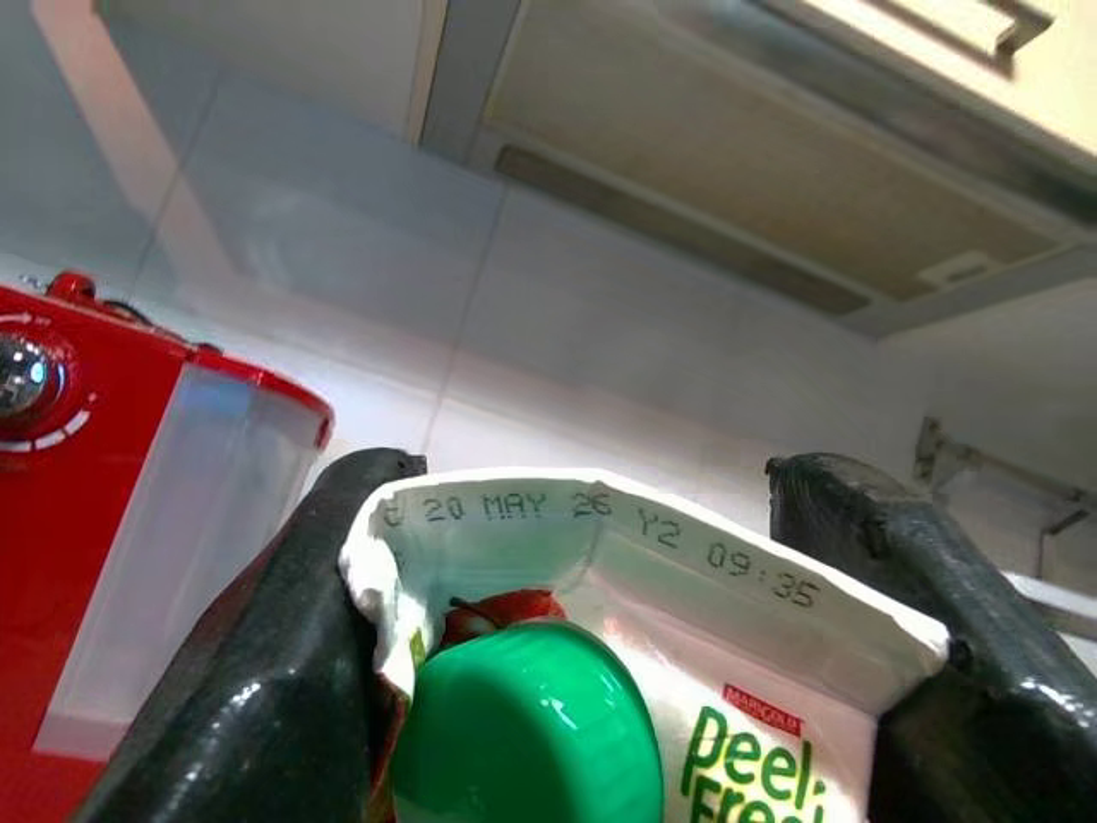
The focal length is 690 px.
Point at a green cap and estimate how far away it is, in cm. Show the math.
Location: (527, 727)
Endpoints: (407, 722), (650, 722)
Size in pixels = 650 - 407 = 243 px
Real size ~ 2.3 cm
Distance = focal length * real size / size in pixels = 690 * 2.3 / 243 = 6.5 cm
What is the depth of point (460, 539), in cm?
7.1
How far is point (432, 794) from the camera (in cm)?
6.3
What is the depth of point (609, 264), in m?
0.746
